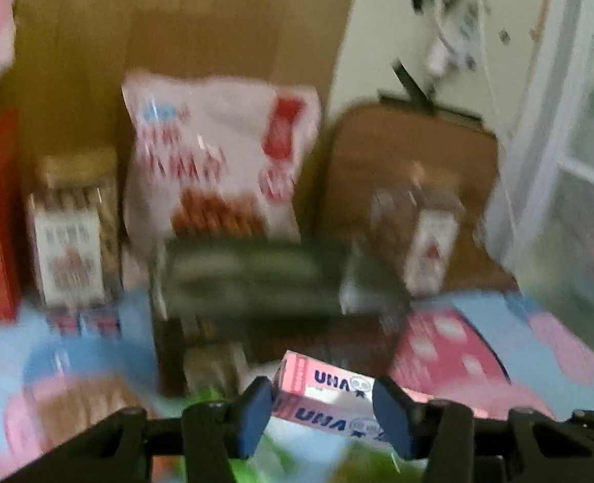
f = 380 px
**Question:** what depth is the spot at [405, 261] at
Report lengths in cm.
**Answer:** Roughly 42cm.

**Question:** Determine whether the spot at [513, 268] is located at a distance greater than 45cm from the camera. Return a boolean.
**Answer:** true

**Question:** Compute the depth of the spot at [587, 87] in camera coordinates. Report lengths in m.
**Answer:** 0.50m.

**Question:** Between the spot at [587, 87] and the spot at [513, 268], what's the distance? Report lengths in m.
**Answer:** Roughly 0.39m in a straight line.

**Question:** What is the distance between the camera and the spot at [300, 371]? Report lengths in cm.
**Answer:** I'd estimate 15cm.

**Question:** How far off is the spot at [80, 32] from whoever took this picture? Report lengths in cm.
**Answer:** It's roughly 32cm from the lens.

